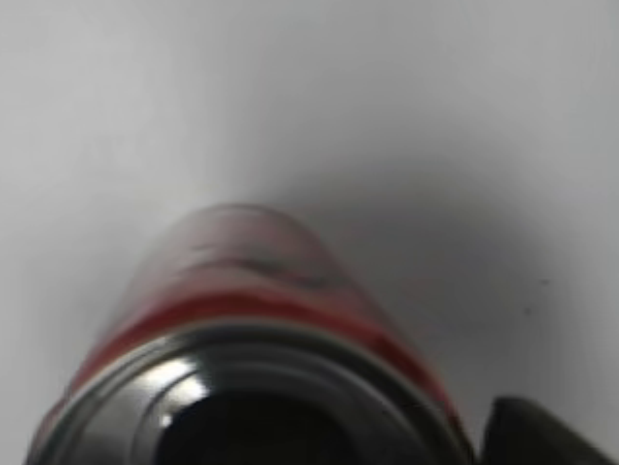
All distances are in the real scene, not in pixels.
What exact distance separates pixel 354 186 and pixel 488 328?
49 millimetres

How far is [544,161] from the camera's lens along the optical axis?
24.3 cm

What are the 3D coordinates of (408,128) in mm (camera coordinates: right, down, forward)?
(24, -26, 241)

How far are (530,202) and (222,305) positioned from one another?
15.3 centimetres

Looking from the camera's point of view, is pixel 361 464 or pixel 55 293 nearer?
pixel 361 464

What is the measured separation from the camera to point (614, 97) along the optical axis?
0.794ft

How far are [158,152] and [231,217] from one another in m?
0.04

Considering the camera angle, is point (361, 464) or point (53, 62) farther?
point (53, 62)

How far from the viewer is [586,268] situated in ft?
0.80

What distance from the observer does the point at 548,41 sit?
240 millimetres

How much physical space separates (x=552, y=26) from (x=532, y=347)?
0.260 feet

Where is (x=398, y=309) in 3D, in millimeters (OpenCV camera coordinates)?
(22, 19, 245)

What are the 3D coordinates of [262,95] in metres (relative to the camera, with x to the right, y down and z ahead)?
(-0.012, -0.034, 0.239)

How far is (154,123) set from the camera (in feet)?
0.78

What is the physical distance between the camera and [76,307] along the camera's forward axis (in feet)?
0.79

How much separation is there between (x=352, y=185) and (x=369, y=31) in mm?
38

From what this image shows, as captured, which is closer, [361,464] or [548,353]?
[361,464]

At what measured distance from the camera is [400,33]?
9.42 inches

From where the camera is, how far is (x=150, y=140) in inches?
9.41

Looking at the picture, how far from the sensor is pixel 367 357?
0.339 feet

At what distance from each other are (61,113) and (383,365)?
15.8 centimetres
